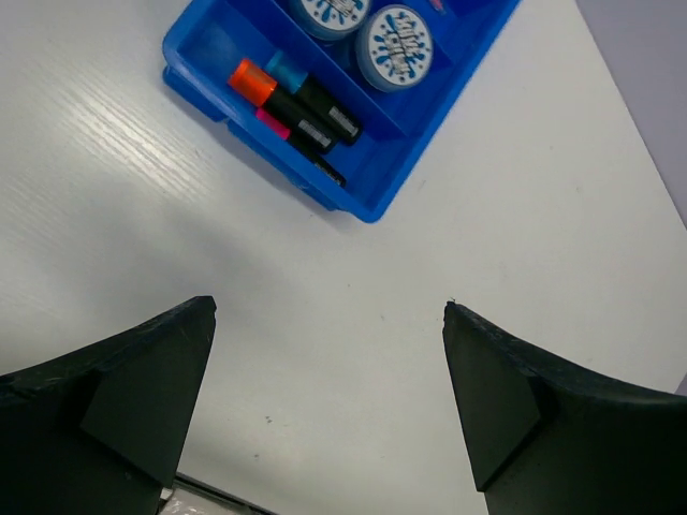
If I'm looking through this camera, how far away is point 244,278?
Roughly 15.5 in
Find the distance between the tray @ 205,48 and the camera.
Roughly 13.3 in
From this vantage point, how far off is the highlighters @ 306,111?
Roughly 14.5 in
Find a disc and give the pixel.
396,48
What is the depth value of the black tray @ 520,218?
Black tray not found
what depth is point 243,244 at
Roughly 15.3 in
